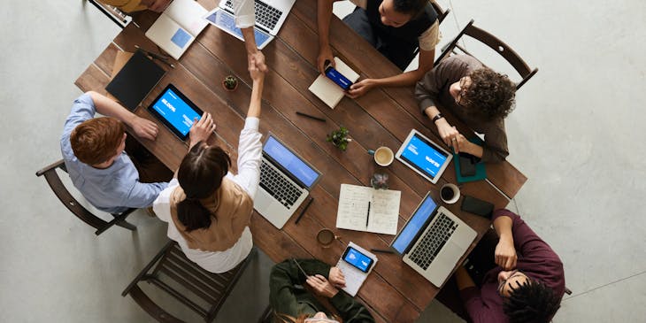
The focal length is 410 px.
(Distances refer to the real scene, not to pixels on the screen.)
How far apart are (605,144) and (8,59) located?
14.7ft

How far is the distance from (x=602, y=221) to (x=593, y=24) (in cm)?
154

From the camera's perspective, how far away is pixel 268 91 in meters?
2.16

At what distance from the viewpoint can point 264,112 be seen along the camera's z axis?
84.1 inches

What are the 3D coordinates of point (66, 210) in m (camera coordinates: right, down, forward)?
(-1.78, 0.34, 2.88)

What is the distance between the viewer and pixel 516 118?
10.2ft

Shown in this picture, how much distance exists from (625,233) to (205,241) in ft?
9.80

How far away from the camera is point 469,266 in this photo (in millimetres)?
2381

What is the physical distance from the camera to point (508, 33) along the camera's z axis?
3213 millimetres

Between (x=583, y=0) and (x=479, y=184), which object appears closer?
(x=479, y=184)

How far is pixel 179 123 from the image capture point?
212 centimetres

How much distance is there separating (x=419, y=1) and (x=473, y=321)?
1.62m

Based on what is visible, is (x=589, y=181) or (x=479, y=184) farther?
(x=589, y=181)

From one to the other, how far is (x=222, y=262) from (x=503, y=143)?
152 centimetres

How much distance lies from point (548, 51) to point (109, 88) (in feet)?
10.1

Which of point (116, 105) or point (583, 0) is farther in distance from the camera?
point (583, 0)

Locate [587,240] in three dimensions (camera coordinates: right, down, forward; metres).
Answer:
(1.91, 0.57, 2.99)

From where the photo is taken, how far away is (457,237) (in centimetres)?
210

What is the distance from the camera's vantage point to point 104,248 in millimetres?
2842

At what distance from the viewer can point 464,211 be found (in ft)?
6.97

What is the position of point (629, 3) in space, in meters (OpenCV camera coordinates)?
(2.46, -1.26, 3.31)
